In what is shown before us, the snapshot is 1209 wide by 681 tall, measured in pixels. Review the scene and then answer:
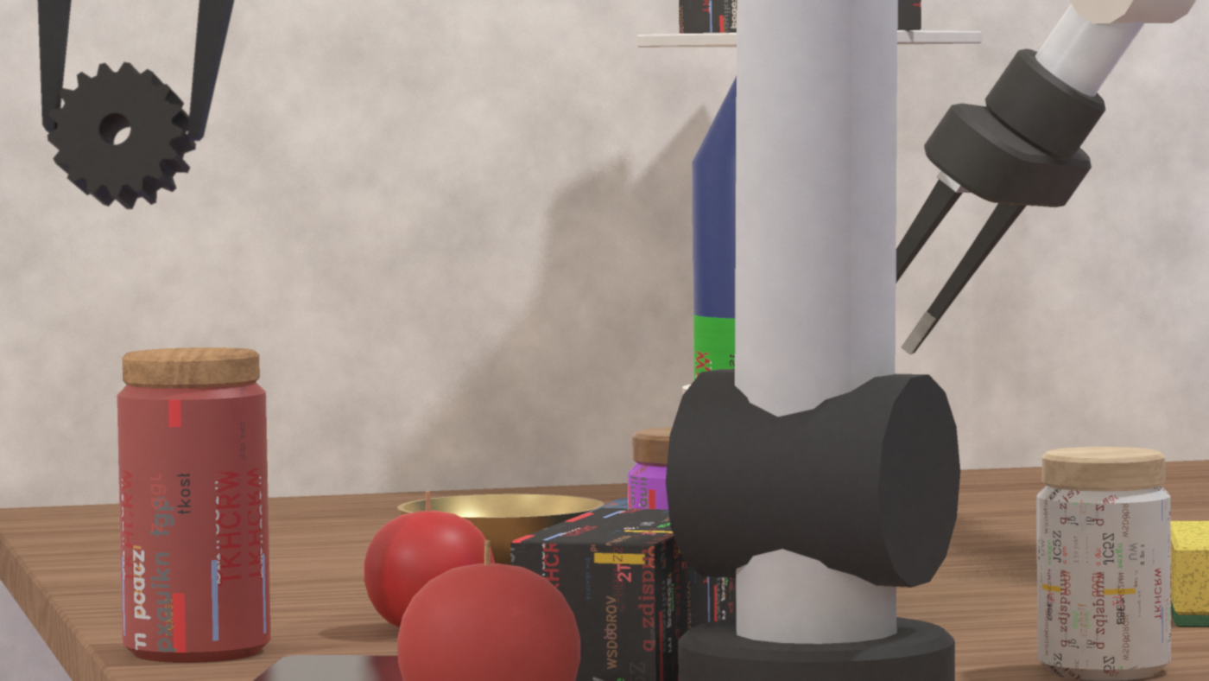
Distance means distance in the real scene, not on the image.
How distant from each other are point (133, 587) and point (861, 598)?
1.281 ft

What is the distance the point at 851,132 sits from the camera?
164.0cm

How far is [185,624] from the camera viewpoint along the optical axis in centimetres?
184.0

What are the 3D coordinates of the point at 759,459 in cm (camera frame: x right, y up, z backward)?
(6.6, -5.0, -164.2)

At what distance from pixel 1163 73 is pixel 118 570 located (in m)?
0.89

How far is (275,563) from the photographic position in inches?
87.28

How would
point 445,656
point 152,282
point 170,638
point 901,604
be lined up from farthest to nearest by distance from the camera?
point 152,282
point 901,604
point 170,638
point 445,656

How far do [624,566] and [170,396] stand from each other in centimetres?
26.8

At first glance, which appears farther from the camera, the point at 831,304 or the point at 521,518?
the point at 521,518

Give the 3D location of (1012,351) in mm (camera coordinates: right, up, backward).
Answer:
(283, -7, -2676)

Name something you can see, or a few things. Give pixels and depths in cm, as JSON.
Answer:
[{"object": "jar", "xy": [193, 505], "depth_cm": 183.6}]

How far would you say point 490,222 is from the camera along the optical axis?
2.58 meters

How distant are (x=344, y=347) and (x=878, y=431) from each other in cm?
98.5

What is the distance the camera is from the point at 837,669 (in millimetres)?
1624

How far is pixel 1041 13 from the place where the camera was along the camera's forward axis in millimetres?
2665

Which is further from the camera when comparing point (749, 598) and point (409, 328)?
point (409, 328)

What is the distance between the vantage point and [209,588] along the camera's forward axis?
6.036ft

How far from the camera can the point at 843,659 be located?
162.5cm
